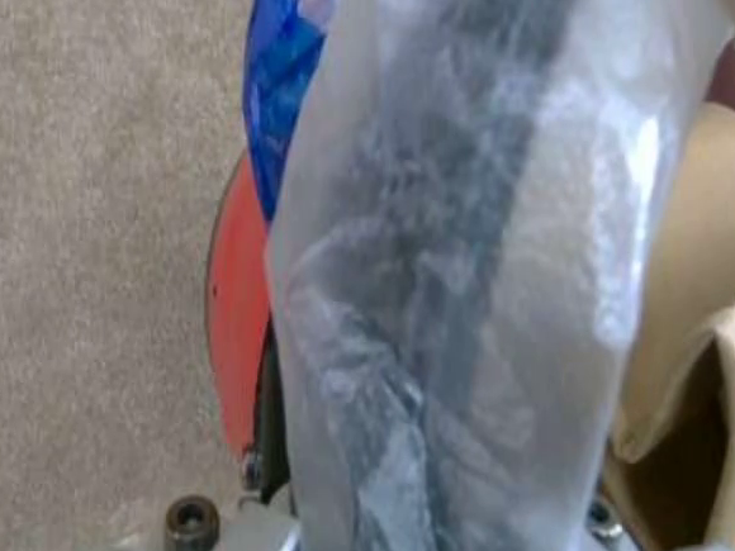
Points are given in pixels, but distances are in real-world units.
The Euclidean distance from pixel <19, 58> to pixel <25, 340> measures 13.7 centimeters.
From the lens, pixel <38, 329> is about 35.3 centimeters away.
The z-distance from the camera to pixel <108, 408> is 35.8 centimeters.
